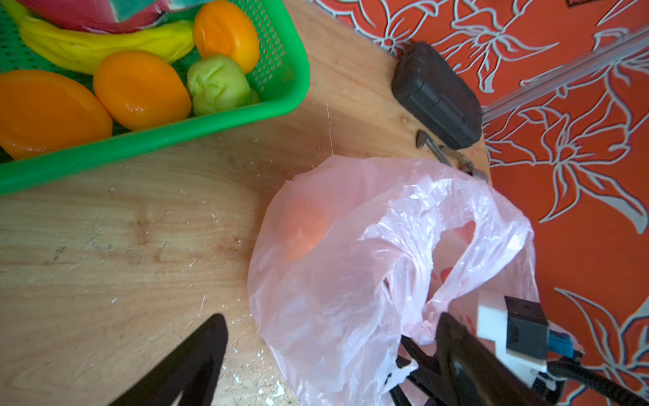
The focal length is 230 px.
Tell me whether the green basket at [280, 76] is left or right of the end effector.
Left, that's it.
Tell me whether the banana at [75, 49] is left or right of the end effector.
Left, that's it.
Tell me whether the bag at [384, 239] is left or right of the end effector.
Right, that's it.
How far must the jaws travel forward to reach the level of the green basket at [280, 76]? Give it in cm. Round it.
Estimated 26 centimeters.
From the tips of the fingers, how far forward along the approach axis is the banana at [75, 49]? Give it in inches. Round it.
Estimated 7 inches.
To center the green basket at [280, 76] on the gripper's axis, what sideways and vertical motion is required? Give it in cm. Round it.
It's 6 centimeters to the left and 8 centimeters up.
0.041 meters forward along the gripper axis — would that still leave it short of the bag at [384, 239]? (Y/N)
Y
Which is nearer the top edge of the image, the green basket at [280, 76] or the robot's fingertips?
The green basket at [280, 76] is nearer the top of the image than the robot's fingertips.
